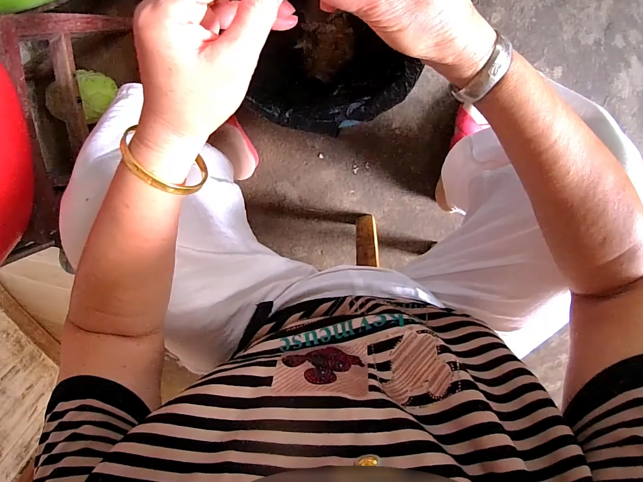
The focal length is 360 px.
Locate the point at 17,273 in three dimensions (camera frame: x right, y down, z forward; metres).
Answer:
(-1.270, 0.168, 1.097)

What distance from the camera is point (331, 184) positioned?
748 mm

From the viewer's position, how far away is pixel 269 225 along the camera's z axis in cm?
81.8

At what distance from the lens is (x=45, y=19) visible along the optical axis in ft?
1.192

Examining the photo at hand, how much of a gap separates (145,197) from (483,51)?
0.217 metres

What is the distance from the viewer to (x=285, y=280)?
0.446m

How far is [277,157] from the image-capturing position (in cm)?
73.2

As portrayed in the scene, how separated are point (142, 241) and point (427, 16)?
8.68 inches

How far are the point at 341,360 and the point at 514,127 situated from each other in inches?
7.67

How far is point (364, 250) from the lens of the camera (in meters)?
0.667

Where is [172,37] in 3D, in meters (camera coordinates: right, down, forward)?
(-0.066, -0.094, 0.134)

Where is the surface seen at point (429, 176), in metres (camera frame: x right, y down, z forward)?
(0.225, -0.129, 0.704)

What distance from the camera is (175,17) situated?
13.0 centimetres

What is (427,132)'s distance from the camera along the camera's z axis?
65.8cm

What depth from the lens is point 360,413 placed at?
0.192m

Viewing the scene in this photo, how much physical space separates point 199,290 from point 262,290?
0.273ft
